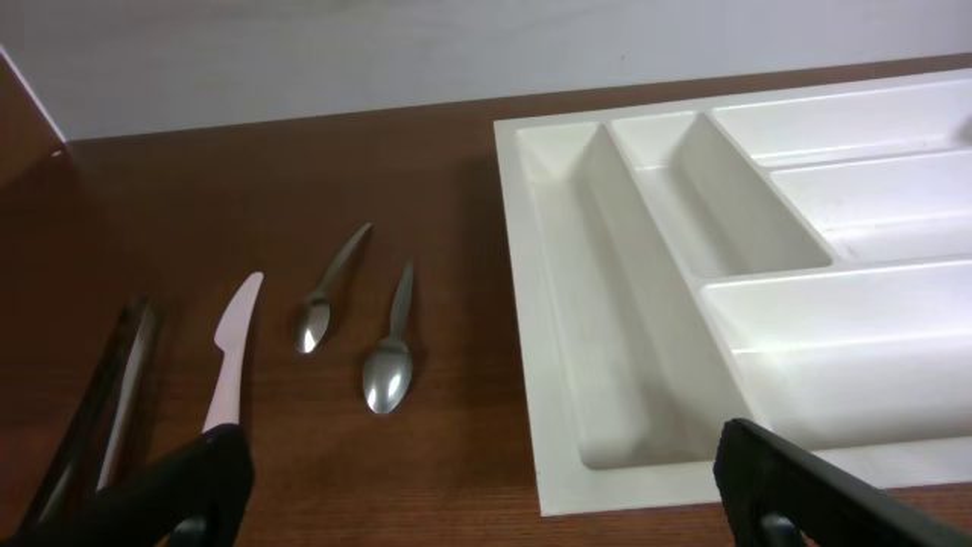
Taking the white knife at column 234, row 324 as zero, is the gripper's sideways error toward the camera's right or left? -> Right
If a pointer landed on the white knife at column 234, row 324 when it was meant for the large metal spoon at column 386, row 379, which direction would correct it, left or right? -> Right
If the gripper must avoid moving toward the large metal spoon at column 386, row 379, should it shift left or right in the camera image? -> Right
